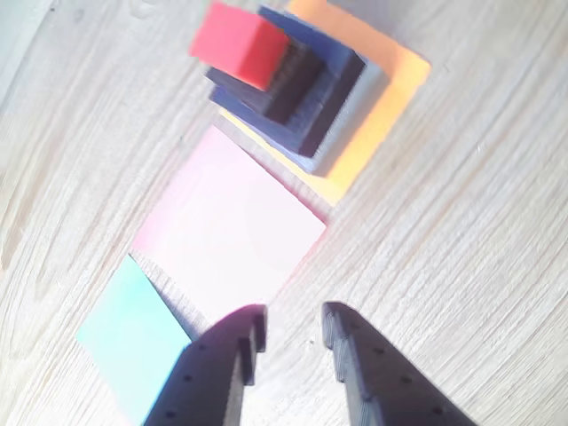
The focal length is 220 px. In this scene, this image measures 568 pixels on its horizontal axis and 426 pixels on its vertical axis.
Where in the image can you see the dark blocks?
(311, 89)

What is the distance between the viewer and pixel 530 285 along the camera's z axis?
0.181m

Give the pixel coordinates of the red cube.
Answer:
(238,43)
